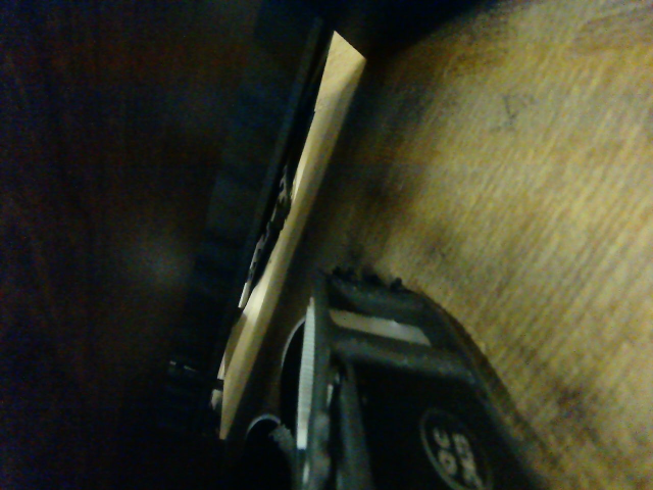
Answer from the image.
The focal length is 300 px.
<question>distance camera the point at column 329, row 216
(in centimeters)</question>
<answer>about 23cm</answer>
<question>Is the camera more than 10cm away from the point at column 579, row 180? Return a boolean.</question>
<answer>false</answer>
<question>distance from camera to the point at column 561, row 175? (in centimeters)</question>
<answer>about 7cm</answer>
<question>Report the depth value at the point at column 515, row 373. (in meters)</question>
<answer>about 0.06m</answer>
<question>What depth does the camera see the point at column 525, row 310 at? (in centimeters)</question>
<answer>about 6cm</answer>
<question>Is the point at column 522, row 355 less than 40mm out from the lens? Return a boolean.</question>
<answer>false</answer>
